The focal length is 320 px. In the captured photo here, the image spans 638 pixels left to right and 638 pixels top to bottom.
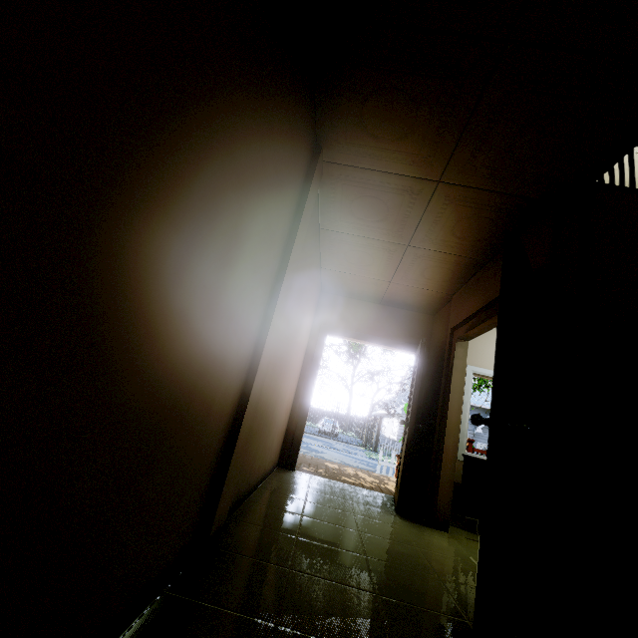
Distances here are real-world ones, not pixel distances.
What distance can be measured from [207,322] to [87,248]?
635 millimetres

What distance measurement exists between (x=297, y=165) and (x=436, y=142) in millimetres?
990

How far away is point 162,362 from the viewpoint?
98cm

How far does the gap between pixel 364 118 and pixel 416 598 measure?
2.99 metres

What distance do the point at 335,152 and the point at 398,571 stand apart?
304 centimetres

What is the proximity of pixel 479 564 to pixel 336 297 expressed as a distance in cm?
421

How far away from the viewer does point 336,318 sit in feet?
17.2

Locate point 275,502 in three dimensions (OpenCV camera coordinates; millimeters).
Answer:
(-400, 1696, 2941)

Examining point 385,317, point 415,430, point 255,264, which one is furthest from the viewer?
point 385,317

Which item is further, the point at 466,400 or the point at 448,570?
the point at 466,400

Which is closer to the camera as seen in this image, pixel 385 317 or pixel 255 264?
pixel 255 264

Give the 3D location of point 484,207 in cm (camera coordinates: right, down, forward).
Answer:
(140, -94, 269)

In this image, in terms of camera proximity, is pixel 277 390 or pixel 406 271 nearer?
pixel 277 390

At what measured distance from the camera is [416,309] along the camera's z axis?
519cm

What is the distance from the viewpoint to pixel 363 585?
1826 mm

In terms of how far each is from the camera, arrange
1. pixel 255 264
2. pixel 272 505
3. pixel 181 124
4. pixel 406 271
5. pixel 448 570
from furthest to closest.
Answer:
pixel 406 271
pixel 272 505
pixel 448 570
pixel 255 264
pixel 181 124

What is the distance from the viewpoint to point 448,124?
6.78 feet

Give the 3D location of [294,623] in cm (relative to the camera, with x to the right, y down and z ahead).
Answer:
(-10, 130, 136)

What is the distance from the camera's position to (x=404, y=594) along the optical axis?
6.03ft

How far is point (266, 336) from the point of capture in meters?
2.05

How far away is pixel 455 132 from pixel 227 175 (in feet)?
5.65

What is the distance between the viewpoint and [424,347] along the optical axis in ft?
13.6

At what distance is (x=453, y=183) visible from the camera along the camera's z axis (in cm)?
254
